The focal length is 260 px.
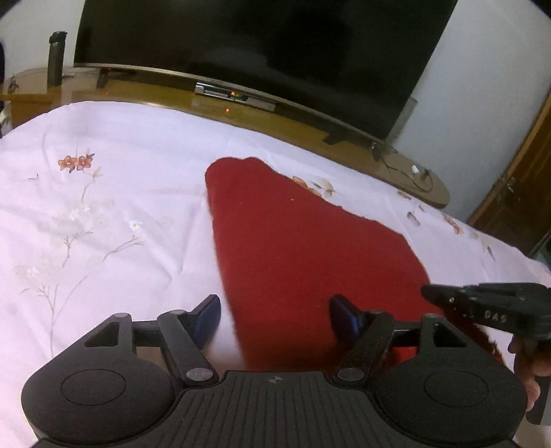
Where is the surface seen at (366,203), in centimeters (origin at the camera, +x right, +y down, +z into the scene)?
(12.4, -4.9, 34.3)

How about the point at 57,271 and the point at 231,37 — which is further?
the point at 231,37

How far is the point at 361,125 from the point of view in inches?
30.88

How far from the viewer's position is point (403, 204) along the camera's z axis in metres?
0.409

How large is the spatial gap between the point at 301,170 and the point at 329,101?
0.542 metres

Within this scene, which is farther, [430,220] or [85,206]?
[430,220]

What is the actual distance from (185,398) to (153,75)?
37.02 inches

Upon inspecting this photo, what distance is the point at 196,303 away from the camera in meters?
0.155

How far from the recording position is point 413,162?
1.055 metres

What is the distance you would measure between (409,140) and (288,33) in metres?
0.790

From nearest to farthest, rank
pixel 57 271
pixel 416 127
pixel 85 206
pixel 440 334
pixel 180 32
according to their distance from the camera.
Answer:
pixel 440 334 → pixel 57 271 → pixel 85 206 → pixel 180 32 → pixel 416 127

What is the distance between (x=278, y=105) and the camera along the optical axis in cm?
76.3

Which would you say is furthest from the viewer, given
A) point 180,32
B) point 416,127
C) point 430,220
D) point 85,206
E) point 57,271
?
point 416,127

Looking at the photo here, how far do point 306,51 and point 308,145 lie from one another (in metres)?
0.303

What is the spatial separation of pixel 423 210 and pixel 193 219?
41.7 centimetres

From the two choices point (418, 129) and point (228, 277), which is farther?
point (418, 129)

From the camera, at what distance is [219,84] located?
68.3 centimetres

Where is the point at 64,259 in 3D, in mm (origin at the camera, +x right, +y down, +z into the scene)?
(-144, 14, 131)

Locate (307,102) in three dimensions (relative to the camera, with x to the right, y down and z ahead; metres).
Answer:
(0.094, -0.432, 0.736)

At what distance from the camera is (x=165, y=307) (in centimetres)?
14.4

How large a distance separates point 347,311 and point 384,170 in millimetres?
788

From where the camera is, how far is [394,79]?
2.150ft

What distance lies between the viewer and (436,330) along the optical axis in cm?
8.1
